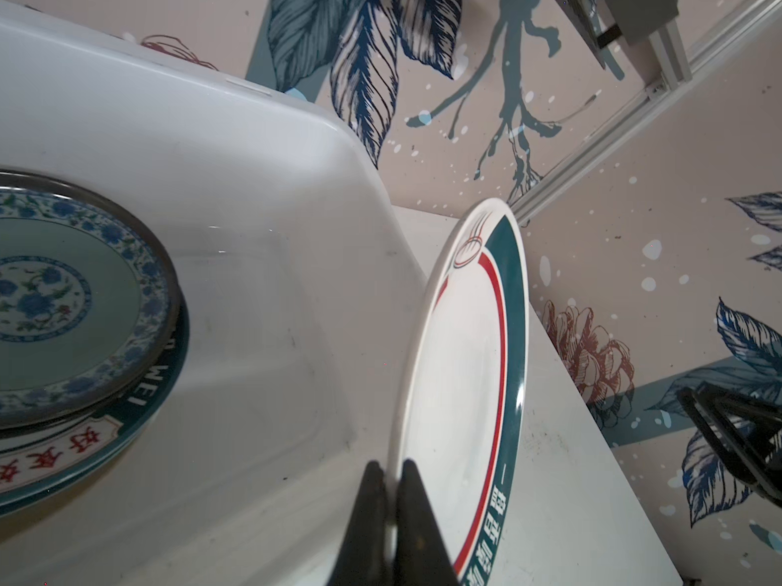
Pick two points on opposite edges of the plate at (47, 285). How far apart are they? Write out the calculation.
True size ~ 15.1 cm
Opposite edges: (46, 177), (46, 423)
Apparent size = 423 - 177 = 246 px
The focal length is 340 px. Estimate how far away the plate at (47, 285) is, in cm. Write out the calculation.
Depth = focal length * true size / apparent size = 340 * 15.1 / 246 = 20.9 cm
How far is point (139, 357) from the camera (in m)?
0.217
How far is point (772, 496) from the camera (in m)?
0.264
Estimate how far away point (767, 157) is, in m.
0.520
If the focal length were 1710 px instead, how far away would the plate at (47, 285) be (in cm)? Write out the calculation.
Depth = focal length * true size / apparent size = 1710 * 15.1 / 246 = 105.0 cm
